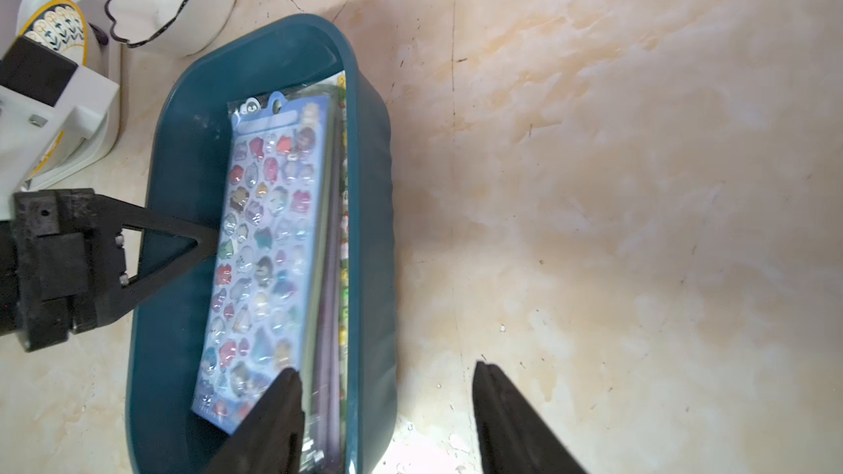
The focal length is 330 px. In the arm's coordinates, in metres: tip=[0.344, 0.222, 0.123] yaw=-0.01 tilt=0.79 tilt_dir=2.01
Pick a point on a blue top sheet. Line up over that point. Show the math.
Blue top sheet: pixel (260, 260)
Going straight down, the gripper lands at: (467, 337)
Error right in the picture ≈ -0.118 m
Error up in the picture ≈ 0.041 m
Picture right, in the arm's axes = (cos(yaw), sin(yaw)) = (cos(-0.01), sin(-0.01)) = (1.000, -0.010)
Picture up, in the arm's axes = (-sin(yaw), cos(yaw)) = (0.010, 1.000)
Move = error right × picture right + error up × picture up = -0.118 × (1.000, -0.010) + 0.041 × (0.010, 1.000) = (-0.118, 0.042) m
Target = tip + move = (0.344, 0.222) + (-0.118, 0.042) = (0.226, 0.264) m
Distance to move = √((-0.118)² + 0.042²) = 0.125 m
Already lined up (within 0.02 m)? 0.125 ≥ 0.02, so no
